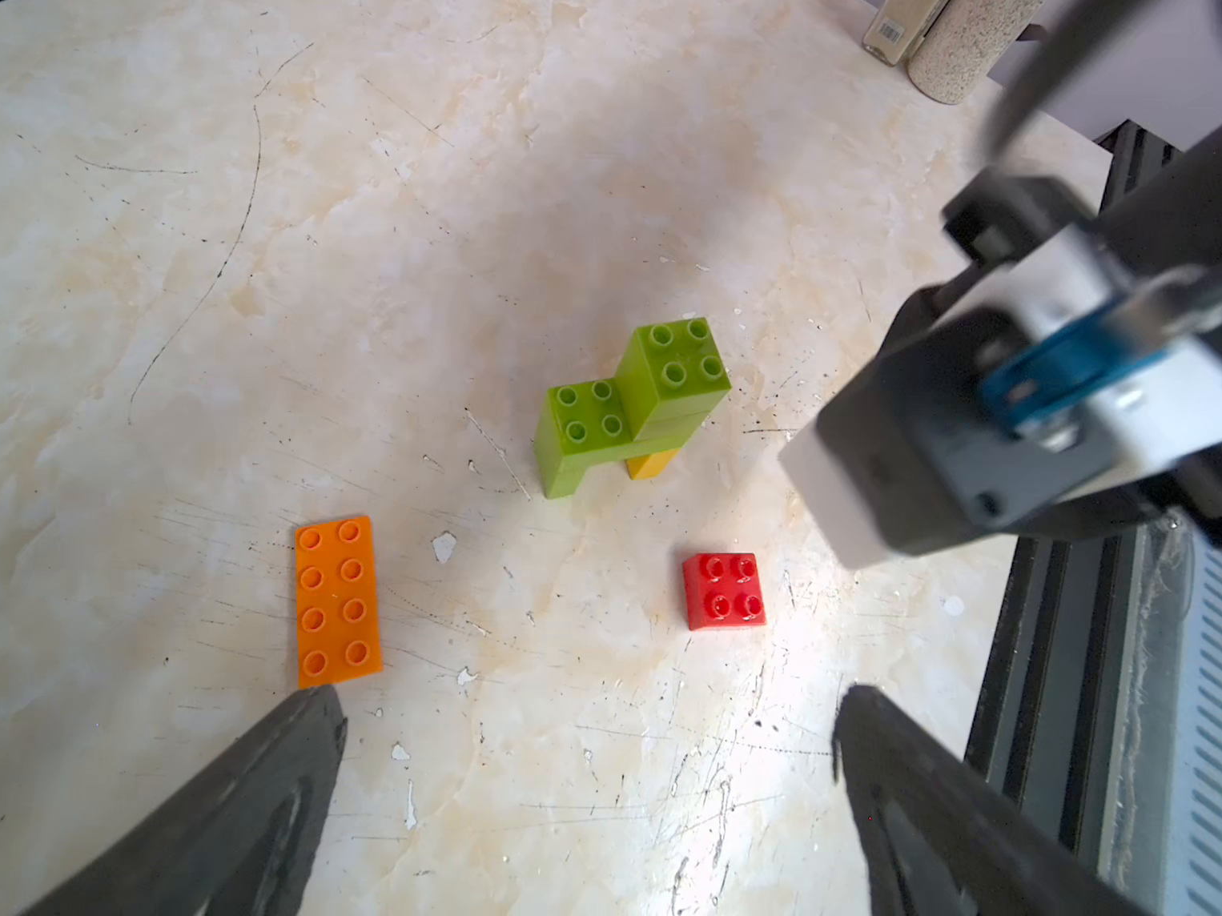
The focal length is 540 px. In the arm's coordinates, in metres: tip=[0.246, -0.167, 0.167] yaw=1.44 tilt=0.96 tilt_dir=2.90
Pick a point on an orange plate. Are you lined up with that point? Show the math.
Orange plate: pixel (335, 547)
Going straight down, the gripper lands at: (523, 715)
Gap right in the image ≈ -0.088 m
Gap up in the image ≈ 0.063 m
Image right, in the arm's axes = (cos(yaw), sin(yaw)) = (cos(1.44), sin(1.44)) = (0.130, 0.991)
Image up, in the arm's axes = (-sin(yaw), cos(yaw)) = (-0.991, 0.130)
Move = gap right * image right + gap up * image up = -0.088 * (0.130, 0.991) + 0.063 * (-0.991, 0.130) = (-0.074, -0.079) m
Target = tip + move = (0.246, -0.167) + (-0.074, -0.079) = (0.172, -0.246) m
Distance to move = sqrt((-0.074)^2 + (-0.079)^2) = 0.108 m
Lined up (within 0.02 m)? 0.108 >= 0.02, so no
